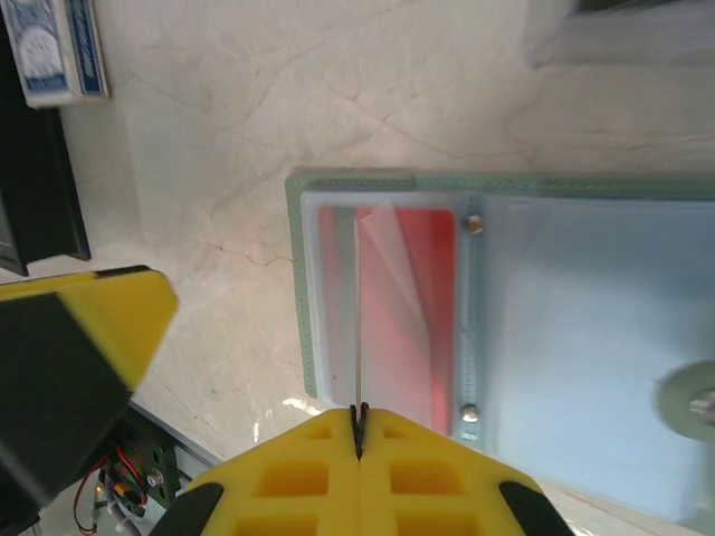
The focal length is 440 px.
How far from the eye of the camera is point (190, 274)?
0.25 metres

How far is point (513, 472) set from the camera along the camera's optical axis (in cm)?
6.5

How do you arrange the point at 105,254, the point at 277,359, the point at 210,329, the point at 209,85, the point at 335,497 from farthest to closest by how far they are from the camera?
the point at 105,254
the point at 210,329
the point at 277,359
the point at 209,85
the point at 335,497

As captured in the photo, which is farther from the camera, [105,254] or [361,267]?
[105,254]

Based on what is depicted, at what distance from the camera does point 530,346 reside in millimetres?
147

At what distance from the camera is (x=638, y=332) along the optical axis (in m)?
0.13

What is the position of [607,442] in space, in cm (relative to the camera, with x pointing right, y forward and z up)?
(8.2, 14.1, -5.6)

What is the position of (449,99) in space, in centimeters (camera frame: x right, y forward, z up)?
(3.1, 14.0, 5.4)

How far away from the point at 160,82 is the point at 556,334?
214 millimetres

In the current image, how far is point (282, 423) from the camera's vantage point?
24.1cm

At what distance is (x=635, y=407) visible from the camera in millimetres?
133

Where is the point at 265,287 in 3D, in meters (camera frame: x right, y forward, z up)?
(-0.043, 0.217, -0.009)

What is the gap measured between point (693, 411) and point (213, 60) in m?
0.22

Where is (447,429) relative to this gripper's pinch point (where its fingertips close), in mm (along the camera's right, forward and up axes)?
(37, 83, -29)

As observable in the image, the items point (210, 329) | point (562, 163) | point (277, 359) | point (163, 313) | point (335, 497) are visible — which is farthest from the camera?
point (210, 329)

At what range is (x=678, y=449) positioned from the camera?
12.9 centimetres

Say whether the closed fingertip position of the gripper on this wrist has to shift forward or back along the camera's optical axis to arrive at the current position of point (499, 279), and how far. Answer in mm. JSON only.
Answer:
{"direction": "forward", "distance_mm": 54}

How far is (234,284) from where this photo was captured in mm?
230

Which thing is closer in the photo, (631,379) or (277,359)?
(631,379)

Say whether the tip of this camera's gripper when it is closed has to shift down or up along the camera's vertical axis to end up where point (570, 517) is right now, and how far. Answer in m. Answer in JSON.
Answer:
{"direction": "down", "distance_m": 0.055}

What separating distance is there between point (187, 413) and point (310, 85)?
0.24m

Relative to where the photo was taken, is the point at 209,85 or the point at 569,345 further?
the point at 209,85

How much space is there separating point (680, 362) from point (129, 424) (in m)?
0.36

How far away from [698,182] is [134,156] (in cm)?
25.8

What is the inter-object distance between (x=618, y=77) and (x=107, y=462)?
439mm

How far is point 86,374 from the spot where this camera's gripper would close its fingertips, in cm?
8.1

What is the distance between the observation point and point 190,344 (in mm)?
273
